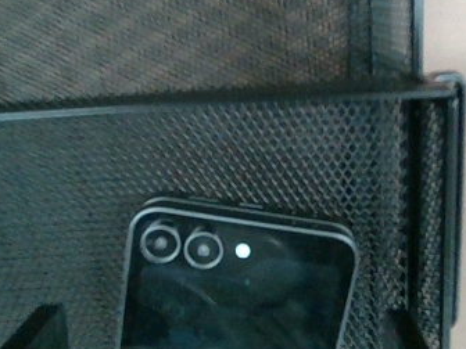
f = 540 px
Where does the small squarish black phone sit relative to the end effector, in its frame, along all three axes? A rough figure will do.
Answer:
right by 0 centimetres, down by 2 centimetres, forward by 2 centimetres
